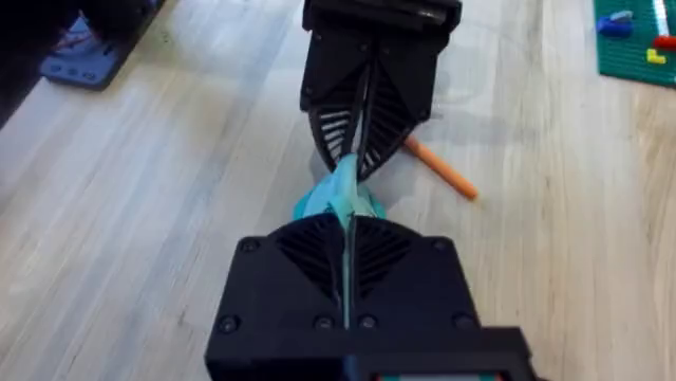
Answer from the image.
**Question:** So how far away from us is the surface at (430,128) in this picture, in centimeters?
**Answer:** It's roughly 37.2 cm from the lens.

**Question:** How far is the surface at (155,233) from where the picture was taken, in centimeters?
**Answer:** The depth is 32.3 cm.

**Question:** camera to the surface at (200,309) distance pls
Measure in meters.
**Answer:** It's roughly 0.295 m from the lens.

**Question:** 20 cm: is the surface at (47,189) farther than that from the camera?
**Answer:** Yes

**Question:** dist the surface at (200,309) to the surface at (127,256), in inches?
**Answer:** Close to 3.1 in.

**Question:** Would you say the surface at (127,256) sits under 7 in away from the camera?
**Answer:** No

